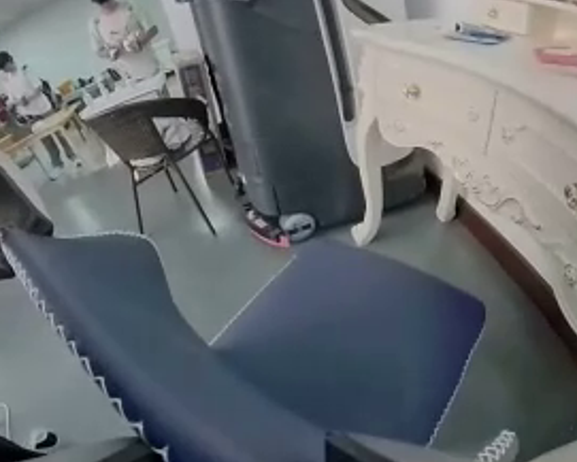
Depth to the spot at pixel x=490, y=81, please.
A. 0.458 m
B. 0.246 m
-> A
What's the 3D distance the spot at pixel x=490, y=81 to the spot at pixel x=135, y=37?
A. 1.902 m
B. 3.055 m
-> B
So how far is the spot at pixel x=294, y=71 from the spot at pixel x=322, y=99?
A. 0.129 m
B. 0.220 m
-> A
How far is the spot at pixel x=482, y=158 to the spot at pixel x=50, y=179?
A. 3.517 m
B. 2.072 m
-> A
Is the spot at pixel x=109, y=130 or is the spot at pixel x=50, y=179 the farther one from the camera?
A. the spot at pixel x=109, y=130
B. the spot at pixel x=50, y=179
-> B
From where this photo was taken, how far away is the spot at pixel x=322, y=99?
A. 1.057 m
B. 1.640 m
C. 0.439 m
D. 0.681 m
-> A
